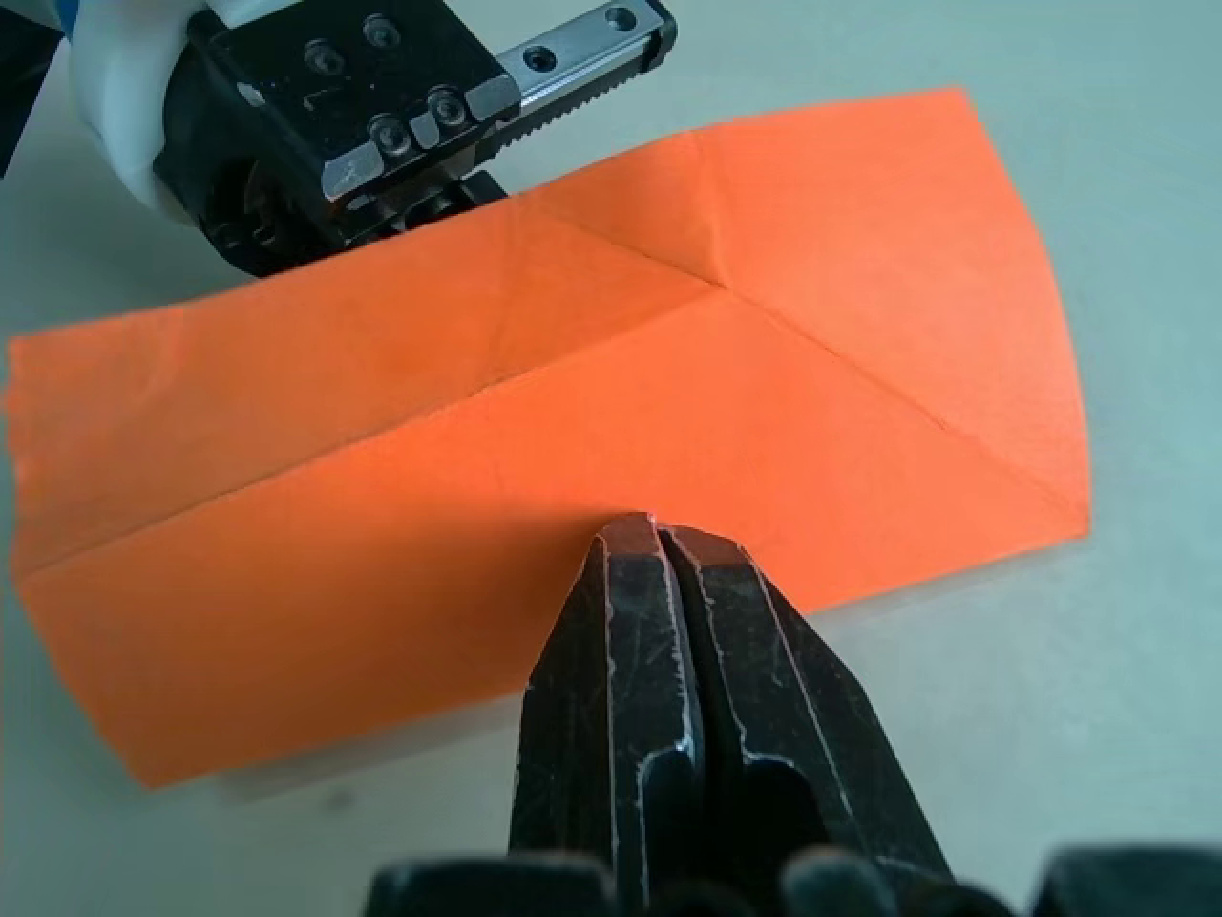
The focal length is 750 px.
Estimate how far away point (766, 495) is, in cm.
10.8
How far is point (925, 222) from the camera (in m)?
0.116
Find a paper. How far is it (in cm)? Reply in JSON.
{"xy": [316, 491], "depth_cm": 10.0}
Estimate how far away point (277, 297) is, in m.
0.108
